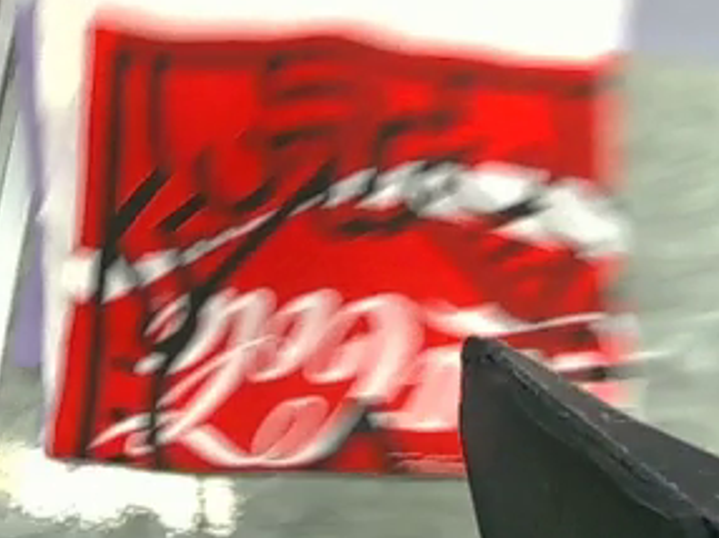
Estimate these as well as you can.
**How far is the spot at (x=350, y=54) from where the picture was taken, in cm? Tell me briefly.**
Somewhere near 42.9 centimetres.

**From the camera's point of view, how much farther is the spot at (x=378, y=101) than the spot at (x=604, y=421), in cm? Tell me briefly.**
Roughly 31.2 centimetres.

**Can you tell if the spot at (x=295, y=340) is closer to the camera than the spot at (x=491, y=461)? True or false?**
false

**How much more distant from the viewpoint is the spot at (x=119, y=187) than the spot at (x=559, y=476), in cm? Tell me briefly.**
About 28.3 centimetres further away.

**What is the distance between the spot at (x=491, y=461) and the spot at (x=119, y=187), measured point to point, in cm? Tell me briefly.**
Straight line: 28.7 centimetres.

